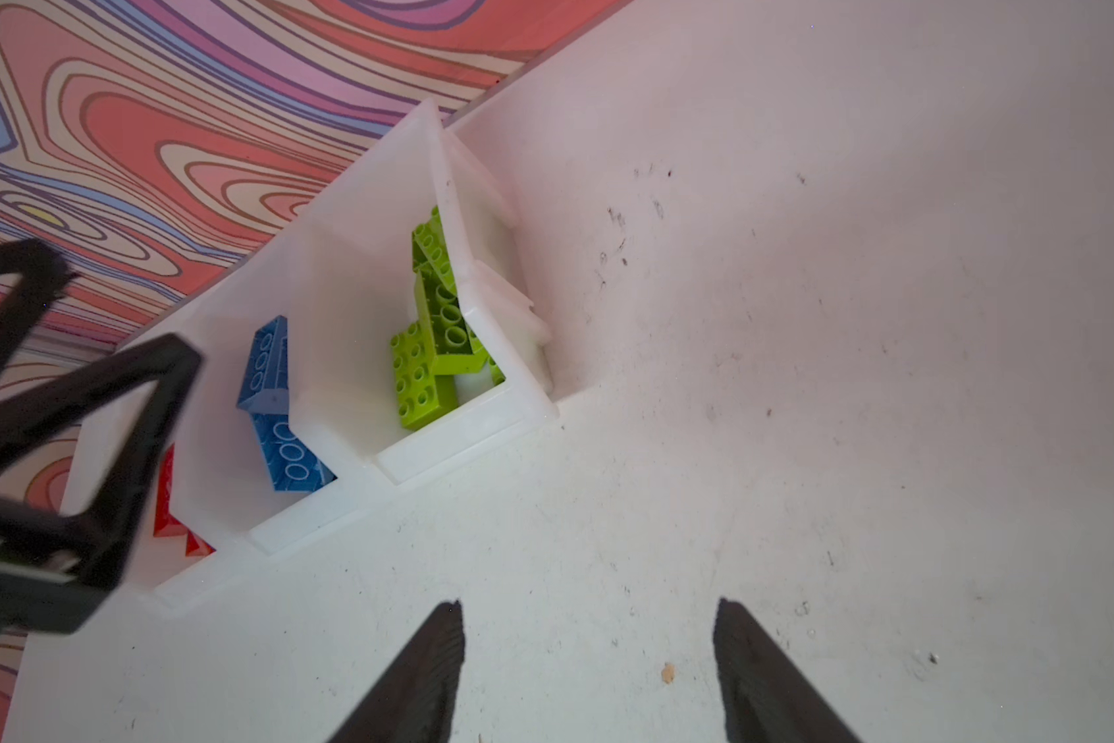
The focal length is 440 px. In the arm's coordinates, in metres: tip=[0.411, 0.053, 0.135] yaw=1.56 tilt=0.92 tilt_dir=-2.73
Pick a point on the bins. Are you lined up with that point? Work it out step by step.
Bins: at (454, 453)
Where the gripper would land, going straight down: (708, 583)
Gap right in the picture ≈ -0.121 m
Gap up in the picture ≈ 0.059 m
Picture right, in the arm's axes = (cos(yaw), sin(yaw)) = (cos(1.56), sin(1.56)) = (0.011, 1.000)
Picture up, in the arm's axes = (-sin(yaw), cos(yaw)) = (-1.000, 0.011)
Move = gap right * picture right + gap up * picture up = -0.121 * (0.011, 1.000) + 0.059 * (-1.000, 0.011) = (-0.060, -0.120) m
New position = tip + move = (0.411, 0.053) + (-0.060, -0.120) = (0.351, -0.067) m
Length of the move = sqrt((-0.060)^2 + (-0.120)^2) = 0.134 m
Lined up (within 0.02 m)? 0.134 >= 0.02, so no
